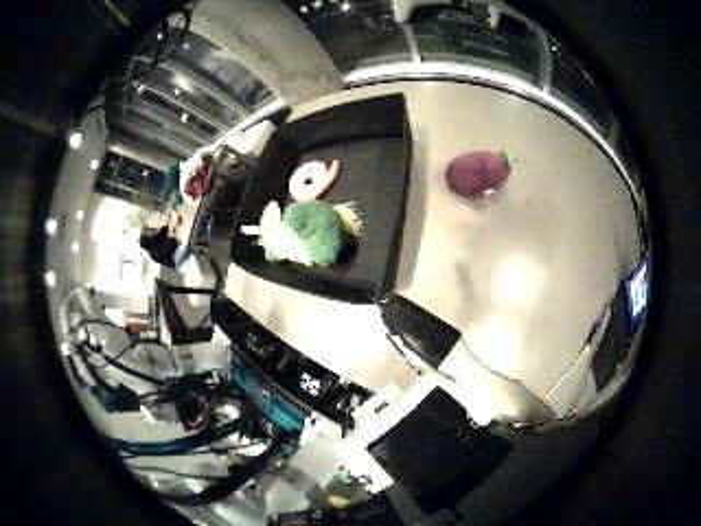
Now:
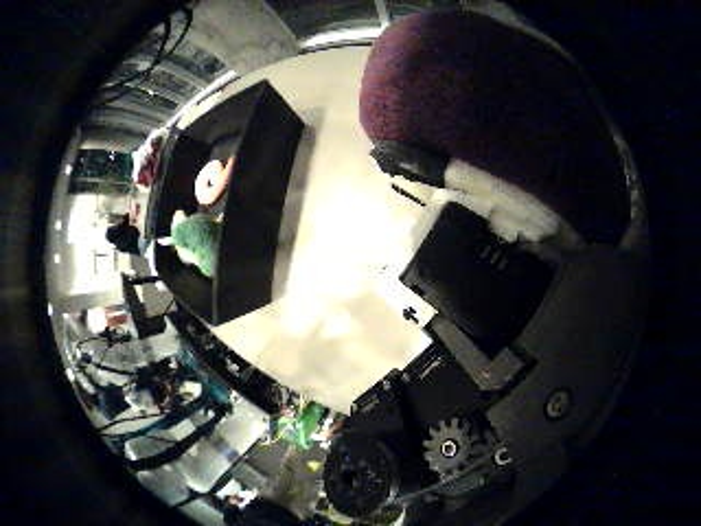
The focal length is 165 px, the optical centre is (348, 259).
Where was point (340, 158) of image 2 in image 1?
hidden
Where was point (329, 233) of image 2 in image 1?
[455, 225]
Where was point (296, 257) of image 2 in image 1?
[424, 248]
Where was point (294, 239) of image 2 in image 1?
[421, 232]
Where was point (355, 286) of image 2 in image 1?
[483, 270]
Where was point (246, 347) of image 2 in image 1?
[339, 355]
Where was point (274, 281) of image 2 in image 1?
[397, 273]
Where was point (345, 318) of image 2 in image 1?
[474, 303]
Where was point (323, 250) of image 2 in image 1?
[451, 240]
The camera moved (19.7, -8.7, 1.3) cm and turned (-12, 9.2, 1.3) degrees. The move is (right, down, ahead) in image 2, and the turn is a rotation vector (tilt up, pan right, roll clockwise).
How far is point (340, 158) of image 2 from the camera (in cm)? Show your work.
Match in image 1: hidden, so can't triangulate
Depth ≈ 27.4 cm
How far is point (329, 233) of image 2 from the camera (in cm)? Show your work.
Match in image 1: (455, 225)
Lens distortion: too large to triangulate
Depth ≈ 28.6 cm
